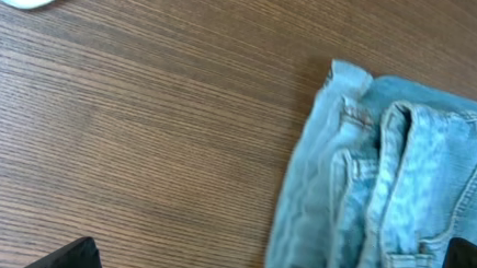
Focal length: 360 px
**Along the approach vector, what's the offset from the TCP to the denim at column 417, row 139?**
approximately 10.8 centimetres

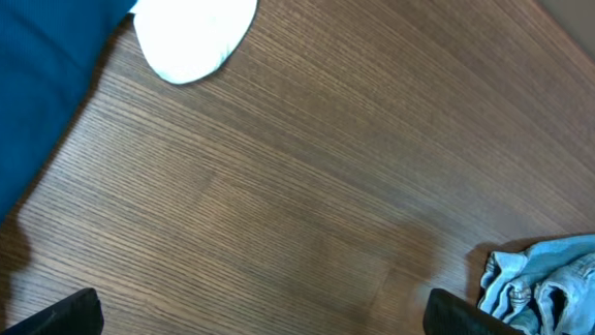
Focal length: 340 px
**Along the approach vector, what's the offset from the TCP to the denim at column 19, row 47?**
approximately 10.4 centimetres

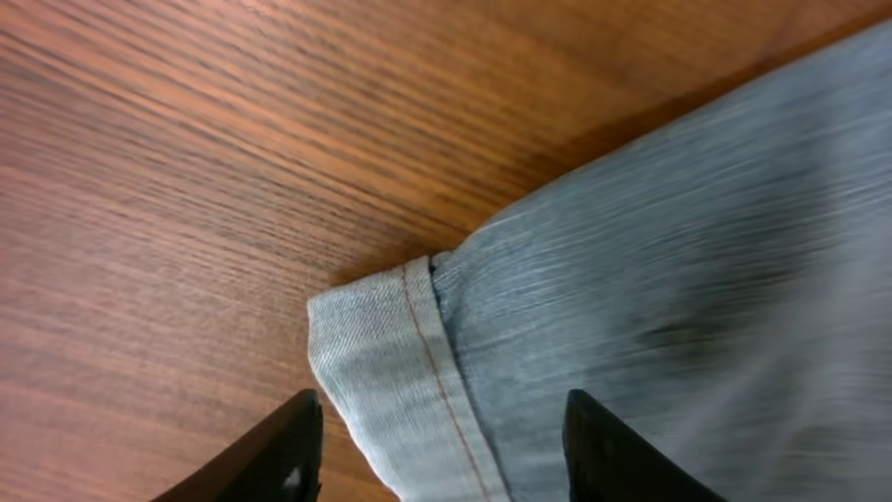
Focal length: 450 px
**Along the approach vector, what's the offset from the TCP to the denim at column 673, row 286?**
approximately 2.8 centimetres

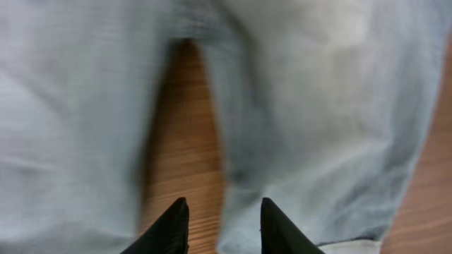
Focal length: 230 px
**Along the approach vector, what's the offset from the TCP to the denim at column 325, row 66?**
approximately 12.8 centimetres

